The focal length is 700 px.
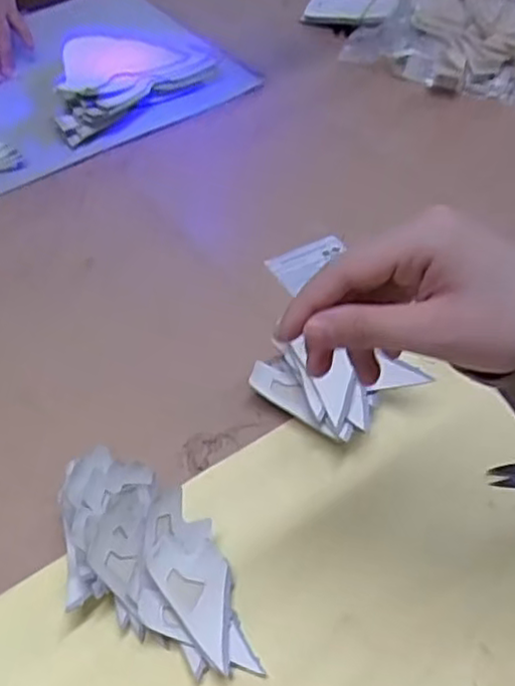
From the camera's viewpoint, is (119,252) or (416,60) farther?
(416,60)

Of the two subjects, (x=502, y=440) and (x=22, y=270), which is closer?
(x=502, y=440)

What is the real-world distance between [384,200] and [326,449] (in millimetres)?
313

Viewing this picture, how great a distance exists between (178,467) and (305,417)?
95 mm

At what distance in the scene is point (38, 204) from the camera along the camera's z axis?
63.3 centimetres

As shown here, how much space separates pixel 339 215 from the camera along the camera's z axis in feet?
2.310

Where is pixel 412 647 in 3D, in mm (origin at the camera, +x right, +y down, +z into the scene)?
(91, 179, 403)

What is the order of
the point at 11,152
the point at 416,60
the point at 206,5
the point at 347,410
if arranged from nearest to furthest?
the point at 347,410, the point at 11,152, the point at 416,60, the point at 206,5

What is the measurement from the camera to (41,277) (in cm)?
59.7

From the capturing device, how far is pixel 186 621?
0.387 m

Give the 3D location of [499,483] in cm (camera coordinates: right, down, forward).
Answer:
(16.3, 9.7, 48.7)

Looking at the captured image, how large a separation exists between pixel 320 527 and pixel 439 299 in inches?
8.14

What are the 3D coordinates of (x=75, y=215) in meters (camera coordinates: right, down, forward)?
(-0.163, -0.111, 0.631)

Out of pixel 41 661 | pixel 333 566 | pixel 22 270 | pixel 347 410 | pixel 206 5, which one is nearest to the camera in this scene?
pixel 41 661

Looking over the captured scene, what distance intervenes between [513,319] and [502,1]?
68.1cm

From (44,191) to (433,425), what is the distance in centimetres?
39.9

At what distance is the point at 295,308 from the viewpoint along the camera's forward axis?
1.060ft

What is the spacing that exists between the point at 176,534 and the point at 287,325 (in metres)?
0.164

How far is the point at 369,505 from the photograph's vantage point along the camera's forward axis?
0.474 metres

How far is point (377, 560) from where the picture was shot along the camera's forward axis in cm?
44.5

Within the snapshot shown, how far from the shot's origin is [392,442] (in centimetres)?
50.1

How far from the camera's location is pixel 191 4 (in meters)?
1.024

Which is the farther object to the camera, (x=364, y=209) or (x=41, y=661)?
(x=364, y=209)
